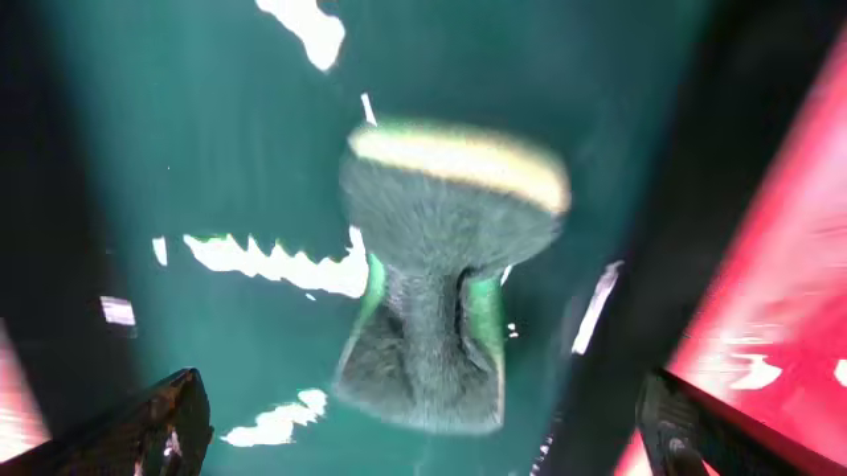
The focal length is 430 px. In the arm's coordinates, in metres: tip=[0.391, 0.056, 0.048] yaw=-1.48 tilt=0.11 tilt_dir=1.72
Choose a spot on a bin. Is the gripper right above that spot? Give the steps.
Bin: pixel (200, 146)
Where the gripper would land: (430, 326)
Error right in the picture ≈ -0.072 m
Error up in the picture ≈ 0.041 m
Picture right, in the arm's axes = (cos(yaw), sin(yaw)) = (cos(-1.48), sin(-1.48)) = (0.091, -0.996)
Picture up, in the arm's axes = (-sin(yaw), cos(yaw)) = (0.996, 0.091)
Move = error right × picture right + error up × picture up = -0.072 × (0.091, -0.996) + 0.041 × (0.996, 0.091) = (0.034, 0.075) m
New position = tip + move = (0.391, 0.056) + (0.034, 0.075) = (0.425, 0.131) m
Length of the move = √(0.034² + 0.075²) = 0.082 m
Lined up (within 0.02 m)? 0.082 ≥ 0.02, so no
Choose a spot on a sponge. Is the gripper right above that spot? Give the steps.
Sponge: pixel (450, 251)
Where the gripper would land: (430, 326)
Error right in the picture ≈ 0.005 m
Error up in the picture ≈ 0.025 m
Picture right, in the arm's axes = (cos(yaw), sin(yaw)) = (cos(-1.48), sin(-1.48)) = (0.091, -0.996)
Picture up, in the arm's axes = (-sin(yaw), cos(yaw)) = (0.996, 0.091)
Move = error right × picture right + error up × picture up = 0.005 × (0.091, -0.996) + 0.025 × (0.996, 0.091) = (0.025, -0.003) m
New position = tip + move = (0.391, 0.056) + (0.025, -0.003) = (0.416, 0.053) m
Length of the move = √(0.025² + (-0.003)²) = 0.025 m
Lined up (within 0.02 m)? 0.025 ≥ 0.02, so no
